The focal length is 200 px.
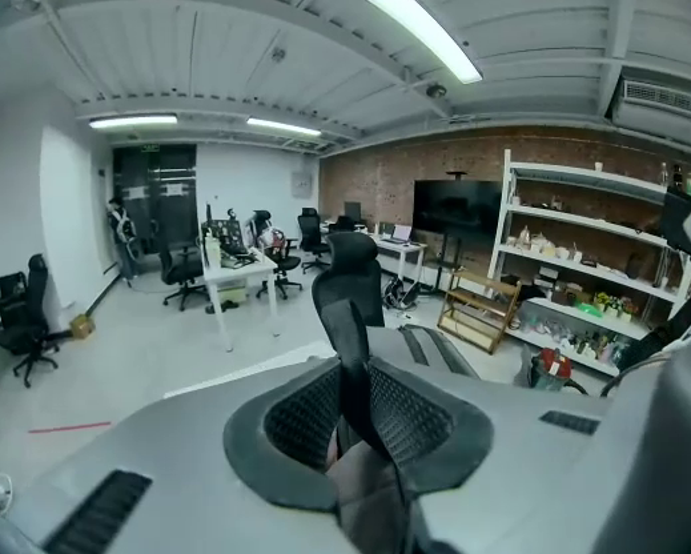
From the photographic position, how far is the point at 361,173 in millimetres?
4023

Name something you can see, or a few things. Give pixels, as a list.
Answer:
- thin dark strap (378, 521)

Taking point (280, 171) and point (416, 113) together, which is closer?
point (416, 113)

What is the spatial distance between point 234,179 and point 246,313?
345.0cm

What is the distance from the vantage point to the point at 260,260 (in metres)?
1.823

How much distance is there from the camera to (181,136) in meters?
2.836

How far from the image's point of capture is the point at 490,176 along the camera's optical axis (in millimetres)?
2191

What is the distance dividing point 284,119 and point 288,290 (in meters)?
2.905

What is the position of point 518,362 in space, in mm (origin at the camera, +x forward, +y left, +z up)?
(1589, -1734, -907)

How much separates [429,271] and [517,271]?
1.371 metres

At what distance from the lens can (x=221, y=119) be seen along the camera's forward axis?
2.744m

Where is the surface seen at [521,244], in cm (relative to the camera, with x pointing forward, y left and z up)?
(168.9, -184.6, 31.5)

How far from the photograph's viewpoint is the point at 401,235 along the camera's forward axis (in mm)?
3198

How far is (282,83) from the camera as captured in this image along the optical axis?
6.384 ft

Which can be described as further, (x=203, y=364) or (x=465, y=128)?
(x=465, y=128)

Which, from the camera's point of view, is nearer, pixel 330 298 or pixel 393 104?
pixel 330 298

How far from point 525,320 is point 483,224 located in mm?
1271

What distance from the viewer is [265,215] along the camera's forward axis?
2735 millimetres
